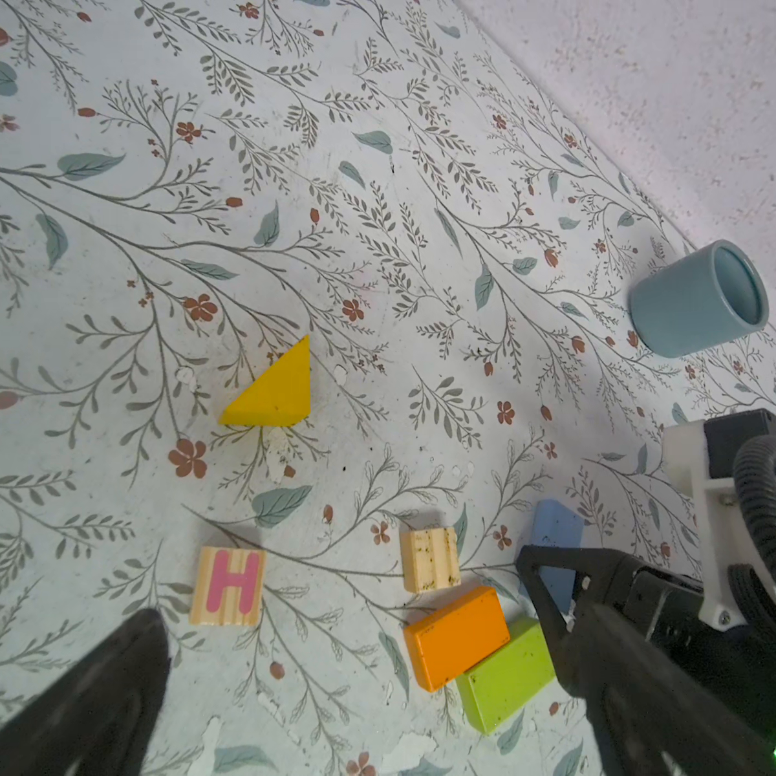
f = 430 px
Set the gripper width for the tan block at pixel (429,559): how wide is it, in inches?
About 1.3 in.
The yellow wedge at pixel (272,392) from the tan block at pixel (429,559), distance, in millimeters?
About 120 mm.
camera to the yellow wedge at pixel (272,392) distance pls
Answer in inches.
About 8.3 in.
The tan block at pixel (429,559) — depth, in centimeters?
About 23.9 cm.
